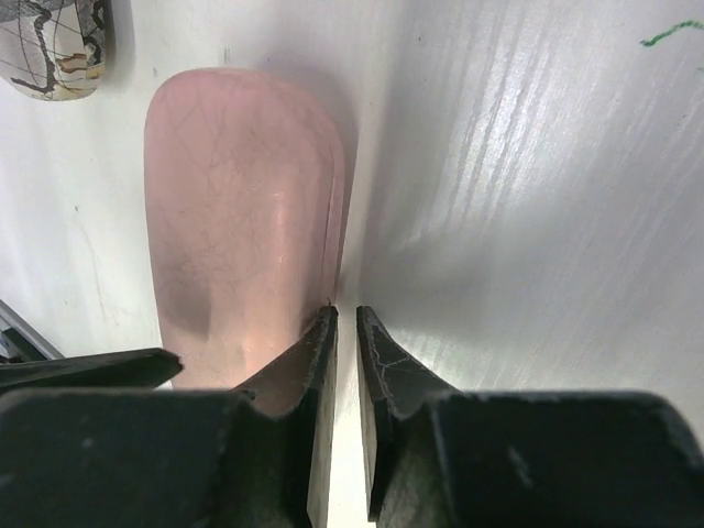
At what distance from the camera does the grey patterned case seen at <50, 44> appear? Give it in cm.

15.3 centimetres

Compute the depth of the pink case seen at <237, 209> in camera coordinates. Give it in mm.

120 millimetres

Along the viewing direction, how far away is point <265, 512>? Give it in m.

0.052 metres

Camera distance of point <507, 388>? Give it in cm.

12.9 centimetres

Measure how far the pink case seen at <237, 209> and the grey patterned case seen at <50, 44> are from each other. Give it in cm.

10.5 centimetres

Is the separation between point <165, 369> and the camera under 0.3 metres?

yes

